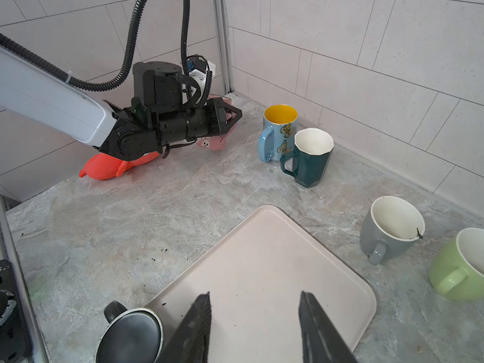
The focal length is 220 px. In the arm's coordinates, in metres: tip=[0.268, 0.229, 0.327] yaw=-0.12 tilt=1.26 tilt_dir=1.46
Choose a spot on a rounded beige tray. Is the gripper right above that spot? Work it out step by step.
Rounded beige tray: at (269, 262)
Where the gripper would land: below the picture
Error right in the picture ≈ 0.024 m
Error up in the picture ≈ 0.168 m
Picture right, in the arm's axes = (cos(yaw), sin(yaw)) = (cos(-0.12), sin(-0.12)) = (0.993, -0.120)
Picture up, in the arm's axes = (-sin(yaw), cos(yaw)) = (0.120, 0.993)
Move = error right * picture right + error up * picture up = 0.024 * (0.993, -0.120) + 0.168 * (0.120, 0.993) = (0.044, 0.164) m
New position = tip + move = (0.268, 0.229) + (0.044, 0.164) = (0.312, 0.393) m
Length of the move = sqrt(0.044^2 + 0.164^2) = 0.170 m
Lined up (within 0.02 m)? 0.170 >= 0.02, so no
